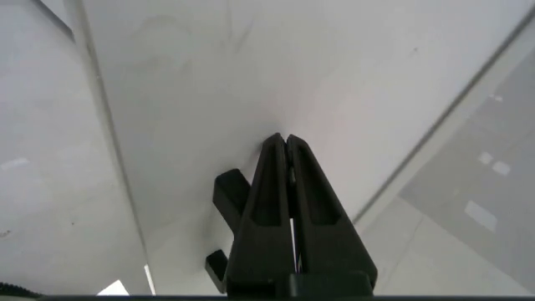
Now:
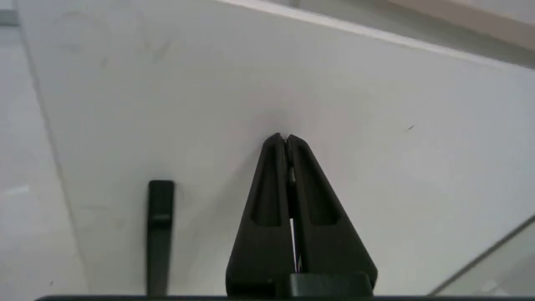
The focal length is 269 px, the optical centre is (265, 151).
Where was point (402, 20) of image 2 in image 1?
out of view
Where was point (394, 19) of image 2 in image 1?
out of view
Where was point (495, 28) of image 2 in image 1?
out of view
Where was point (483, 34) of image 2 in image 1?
out of view
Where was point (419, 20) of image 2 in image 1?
out of view
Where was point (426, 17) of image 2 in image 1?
out of view
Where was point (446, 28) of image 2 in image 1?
out of view
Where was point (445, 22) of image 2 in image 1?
out of view
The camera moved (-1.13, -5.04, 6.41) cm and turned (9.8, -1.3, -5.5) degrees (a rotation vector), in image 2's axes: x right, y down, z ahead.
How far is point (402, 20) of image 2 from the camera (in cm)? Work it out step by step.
Match in image 1: out of view, so can't triangulate
Estimated depth: about 32.1 cm
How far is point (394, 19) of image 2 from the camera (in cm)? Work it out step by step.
Match in image 1: out of view, so can't triangulate
Estimated depth: about 32.9 cm
